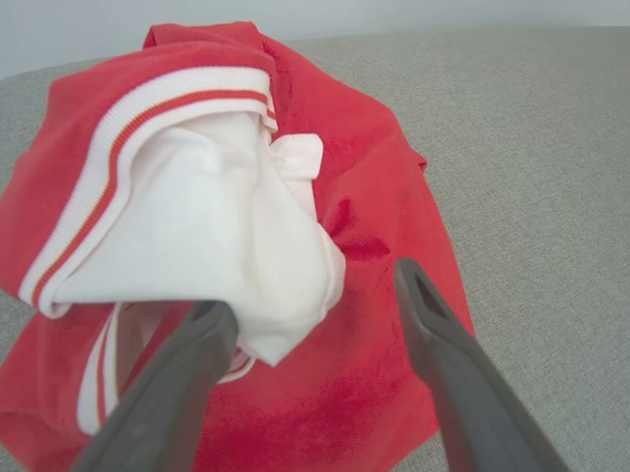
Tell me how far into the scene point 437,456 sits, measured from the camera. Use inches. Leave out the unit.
5.9
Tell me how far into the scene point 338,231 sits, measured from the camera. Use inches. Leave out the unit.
5.5
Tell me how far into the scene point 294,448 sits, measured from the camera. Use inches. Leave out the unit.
4.9
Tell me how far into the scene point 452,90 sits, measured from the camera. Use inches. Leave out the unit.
11.0
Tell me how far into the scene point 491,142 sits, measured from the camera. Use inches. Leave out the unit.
9.9
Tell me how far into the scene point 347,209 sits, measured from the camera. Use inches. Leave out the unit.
5.6
